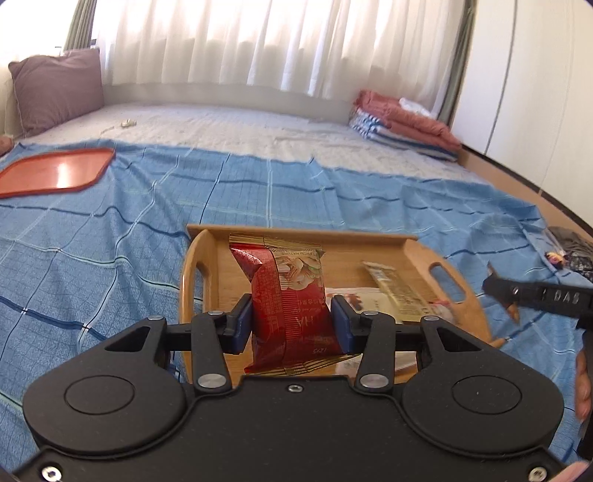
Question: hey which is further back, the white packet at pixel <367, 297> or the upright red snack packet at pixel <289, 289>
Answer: The white packet

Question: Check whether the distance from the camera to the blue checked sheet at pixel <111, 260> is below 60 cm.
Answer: Yes

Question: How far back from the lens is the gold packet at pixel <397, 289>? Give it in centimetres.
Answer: ~32.0 cm

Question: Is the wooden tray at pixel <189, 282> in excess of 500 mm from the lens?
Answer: No

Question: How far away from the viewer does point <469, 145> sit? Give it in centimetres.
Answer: ~128.2 cm

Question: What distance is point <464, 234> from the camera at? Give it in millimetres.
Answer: ~523 mm

